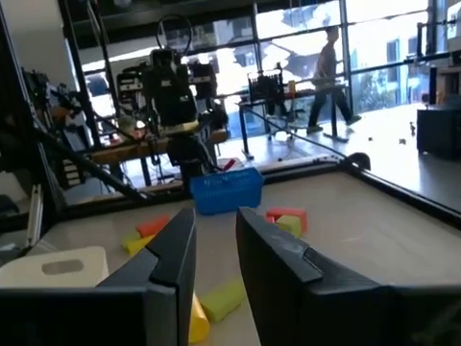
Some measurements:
1. How far ahead of your fingertips is the light green block located at column 289, row 222, counting only the way the gripper faces, in centimetres?
32.7 centimeters.
2. L/R offset to the light green block located at column 289, row 222 from the tips, in centimetres?
13.8 centimeters right.
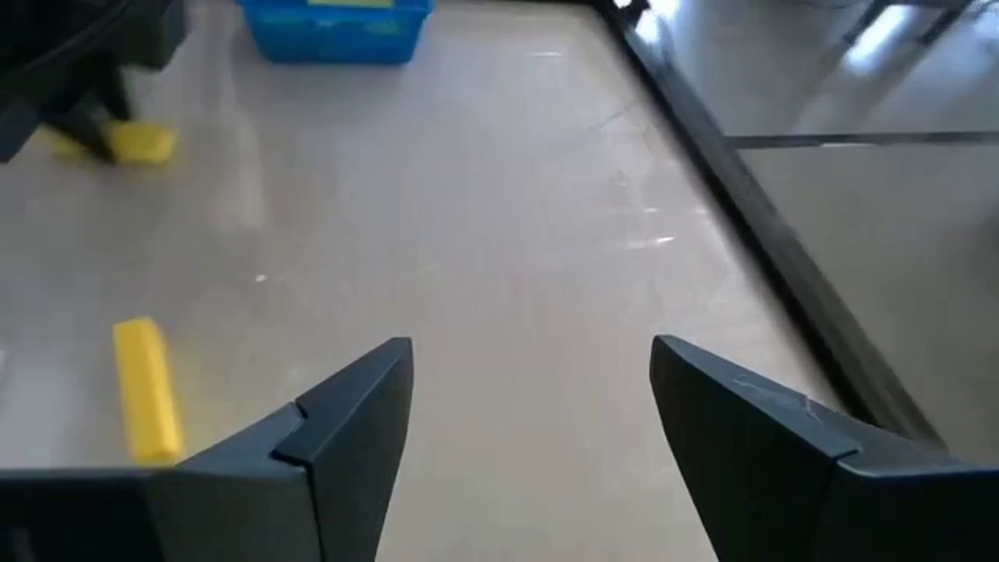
3. How far ahead of your fingertips is the yellow block located at column 141, row 350, counting only the way the gripper faces, in centimetres?
12.5 centimeters.
4. L/R offset to the yellow block located at column 141, row 350 from the tips, in centimetres?
18.8 centimeters left.
